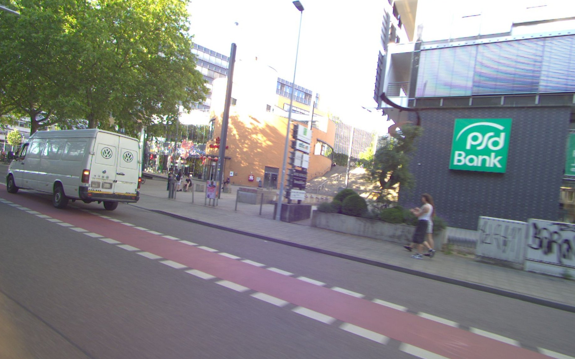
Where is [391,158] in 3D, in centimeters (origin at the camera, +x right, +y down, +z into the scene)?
(359, -71, 1082)

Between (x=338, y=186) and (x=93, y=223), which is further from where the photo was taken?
(x=338, y=186)

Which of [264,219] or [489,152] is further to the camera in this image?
[489,152]

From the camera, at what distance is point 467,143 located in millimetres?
16293

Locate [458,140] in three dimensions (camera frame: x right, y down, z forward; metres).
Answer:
(9.01, -1.96, 16.52)

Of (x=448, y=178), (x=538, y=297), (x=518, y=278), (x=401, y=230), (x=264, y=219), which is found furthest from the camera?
(x=448, y=178)

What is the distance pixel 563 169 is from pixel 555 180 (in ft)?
1.92

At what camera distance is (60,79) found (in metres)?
22.3

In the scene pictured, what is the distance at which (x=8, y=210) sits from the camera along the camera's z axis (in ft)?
28.3

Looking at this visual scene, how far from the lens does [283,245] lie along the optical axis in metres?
9.15

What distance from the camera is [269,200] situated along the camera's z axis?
64.5 feet

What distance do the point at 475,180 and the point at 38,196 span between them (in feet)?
66.5

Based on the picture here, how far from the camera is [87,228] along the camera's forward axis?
762cm

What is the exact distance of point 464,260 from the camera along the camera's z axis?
920 cm

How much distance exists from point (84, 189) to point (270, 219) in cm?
697

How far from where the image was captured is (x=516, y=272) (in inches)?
326

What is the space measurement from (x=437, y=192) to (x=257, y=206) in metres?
9.99

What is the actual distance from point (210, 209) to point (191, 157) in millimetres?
46338

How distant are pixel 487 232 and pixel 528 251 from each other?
1.04 meters

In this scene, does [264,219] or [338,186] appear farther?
[338,186]

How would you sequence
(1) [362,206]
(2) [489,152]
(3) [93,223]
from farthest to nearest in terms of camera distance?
(2) [489,152] → (1) [362,206] → (3) [93,223]

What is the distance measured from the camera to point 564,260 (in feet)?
26.5

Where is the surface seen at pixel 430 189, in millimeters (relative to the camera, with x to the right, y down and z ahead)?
(7932, 556, 17308)
